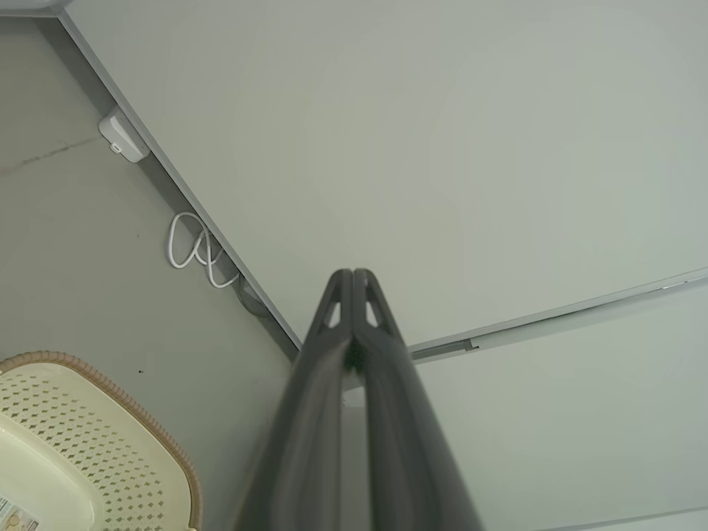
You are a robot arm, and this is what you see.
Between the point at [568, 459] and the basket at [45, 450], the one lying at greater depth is the point at [568, 459].
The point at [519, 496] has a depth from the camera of 1294 mm.
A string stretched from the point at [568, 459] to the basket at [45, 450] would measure 1343 mm.
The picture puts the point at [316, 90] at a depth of 607 mm.
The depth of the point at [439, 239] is 749 mm.
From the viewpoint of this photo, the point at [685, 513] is 1227 mm away.
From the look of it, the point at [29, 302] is 476 mm from the camera.
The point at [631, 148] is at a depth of 615 mm.
